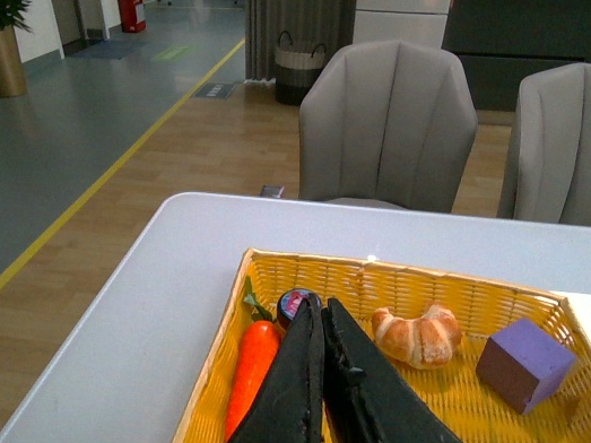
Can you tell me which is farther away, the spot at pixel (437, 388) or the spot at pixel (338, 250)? The spot at pixel (338, 250) is further.
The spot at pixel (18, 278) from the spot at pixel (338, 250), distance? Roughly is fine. 1474 mm or so.
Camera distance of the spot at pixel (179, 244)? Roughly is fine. Estimated at 708 mm.
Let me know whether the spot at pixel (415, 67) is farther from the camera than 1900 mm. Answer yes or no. no
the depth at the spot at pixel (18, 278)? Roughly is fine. Around 1656 mm.
